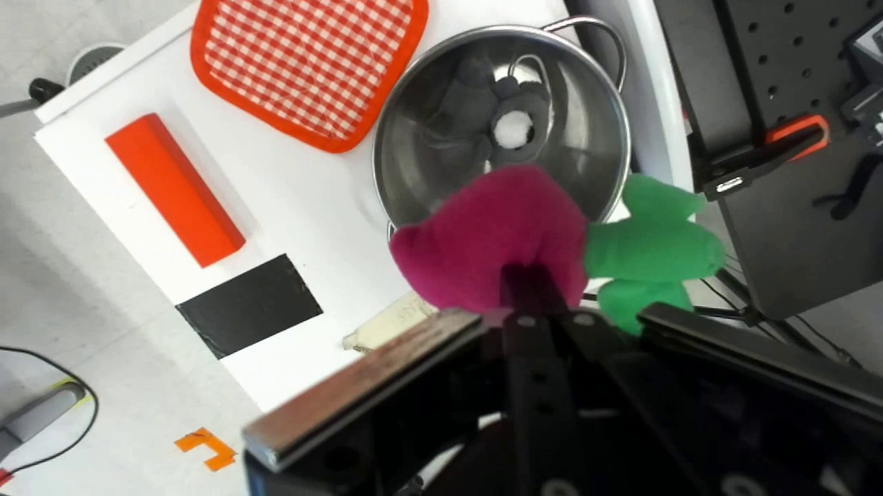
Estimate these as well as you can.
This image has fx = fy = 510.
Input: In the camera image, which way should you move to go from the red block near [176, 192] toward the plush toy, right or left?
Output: right
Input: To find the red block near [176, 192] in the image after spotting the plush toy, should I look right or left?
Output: left
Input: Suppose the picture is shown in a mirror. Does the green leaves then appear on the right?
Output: no
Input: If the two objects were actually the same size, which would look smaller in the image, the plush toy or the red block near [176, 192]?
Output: the red block
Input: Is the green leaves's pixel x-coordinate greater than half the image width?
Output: yes
